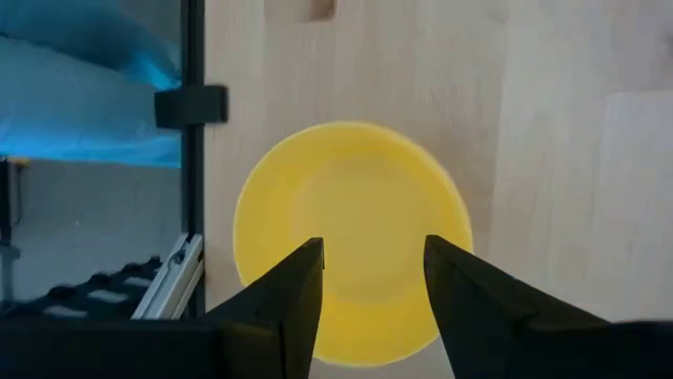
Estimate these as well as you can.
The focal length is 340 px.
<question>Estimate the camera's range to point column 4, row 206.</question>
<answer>55.2 inches</answer>
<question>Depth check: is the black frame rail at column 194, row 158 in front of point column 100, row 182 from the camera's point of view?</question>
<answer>yes</answer>
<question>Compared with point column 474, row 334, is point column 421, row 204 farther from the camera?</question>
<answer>yes</answer>
